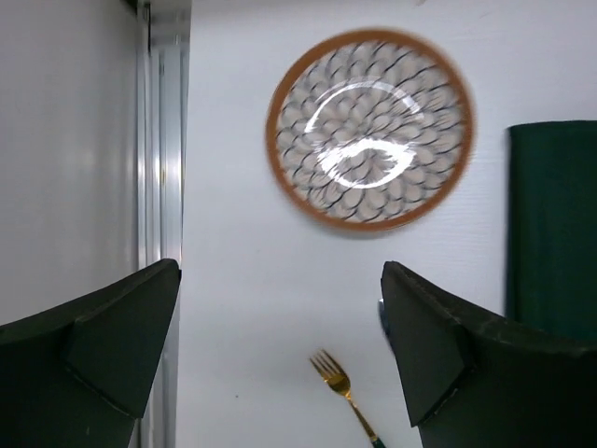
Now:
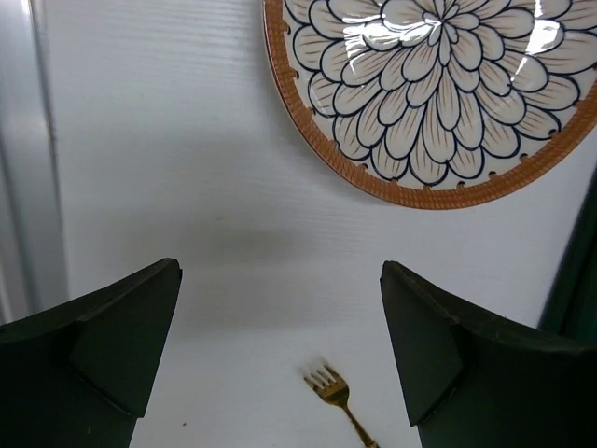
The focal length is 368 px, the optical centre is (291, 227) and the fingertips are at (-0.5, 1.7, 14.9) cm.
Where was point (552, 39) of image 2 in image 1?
[432, 137]
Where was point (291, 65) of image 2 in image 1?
[282, 167]
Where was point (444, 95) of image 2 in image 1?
[375, 173]
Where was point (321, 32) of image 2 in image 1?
[300, 151]
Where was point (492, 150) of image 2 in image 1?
[407, 199]
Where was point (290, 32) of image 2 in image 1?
[281, 153]
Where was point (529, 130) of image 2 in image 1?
[428, 185]
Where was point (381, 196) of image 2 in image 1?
[336, 226]
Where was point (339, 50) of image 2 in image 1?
[311, 158]
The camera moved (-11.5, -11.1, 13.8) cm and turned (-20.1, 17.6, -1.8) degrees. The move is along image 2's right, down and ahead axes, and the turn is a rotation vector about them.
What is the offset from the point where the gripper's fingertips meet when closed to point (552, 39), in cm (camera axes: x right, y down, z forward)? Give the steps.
Same point in image 1: (432, 137)
Lens distortion: small
Corrected for the turn = (432, 137) rotated by (20.1, -17.6, 1.8) degrees = (329, -4)
Shift in x = 329 - 552 = -223 px
Pixels from centre = 329 - 291 = 38 px
Depth = (focal length × move right - pixels from centre × move ahead) / shift = (368 × (-11.5) - 38 × 13.8) / (-223) = (-4232 - 524.4) / (-223) = -4756.4 / (-223) = 21.3 cm
Right of the camera ≈ 15.4 cm
Down from the camera ≈ -11.0 cm
From the fingertips = (right, down, depth) - fingertips = (15.4, -11.0, 21.3) - (-0.5, 1.7, 14.9) = (15.9, -12.7, 6.4) cm
Between the fingers? no
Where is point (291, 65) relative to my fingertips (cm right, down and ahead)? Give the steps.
Same point in image 1: (282, 167)
Lens distortion: small
Corrected for the turn = (282, 167) rotated by (20.1, -17.6, 1.8) degrees = (158, 8)
Shift in x = 158 - 291 = -133 px
Pixels from centre = 158 - 291 = -133 px
Depth = (focal length × move right - pixels from centre × move ahead) / shift = (368 × (-11.5) - (-133) × 13.8) / (-133) = (-4232 - (-1835.4)) / (-133) = -2396.6 / (-133) = 18.0 cm
Right of the camera = (x - centre x) × depth / focal length = (291 - 291) × 18.0 / 368 = 0.0 cm
Down from the camera = (y - centre y) × depth / focal length = (65 - 227) × 18.0 / 368 = -7.9 cm
From the fingertips = (right, down, depth) - fingertips = (0.0, -7.9, 18.0) - (-0.5, 1.7, 14.9) = (0.5, -9.6, 3.1) cm
Between the fingers? no
